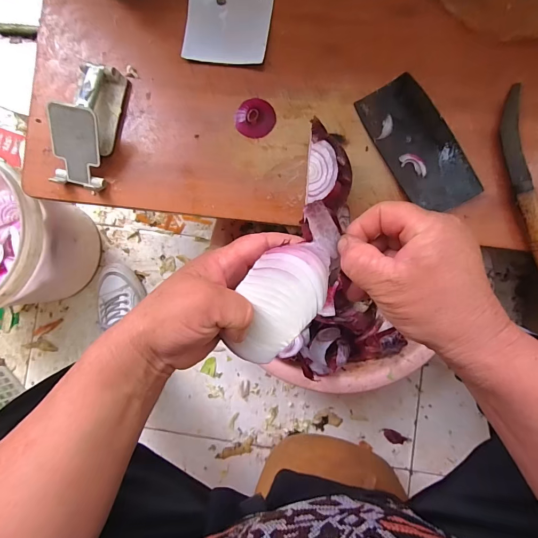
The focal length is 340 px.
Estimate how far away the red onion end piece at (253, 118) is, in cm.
43.1
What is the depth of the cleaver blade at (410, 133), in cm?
41.3
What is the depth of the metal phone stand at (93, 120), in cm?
42.9
